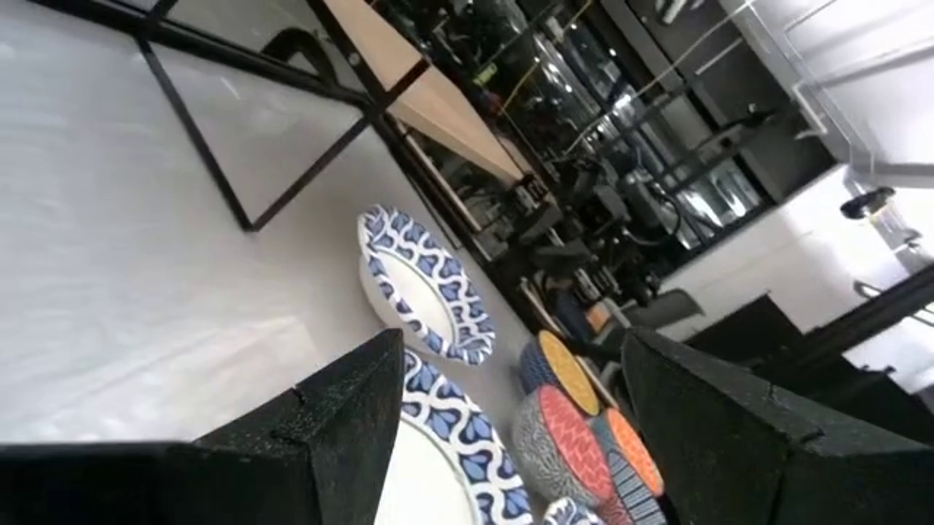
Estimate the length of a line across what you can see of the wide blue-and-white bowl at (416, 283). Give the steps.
Physical span ~ 16.8 cm
Edges: (357, 228), (485, 356)
Apparent span = sqrt((485 - 357)**2 + (356 - 228)**2) = 181 px
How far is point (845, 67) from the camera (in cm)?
361.5
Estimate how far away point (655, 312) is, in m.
2.64
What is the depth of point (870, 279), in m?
4.09
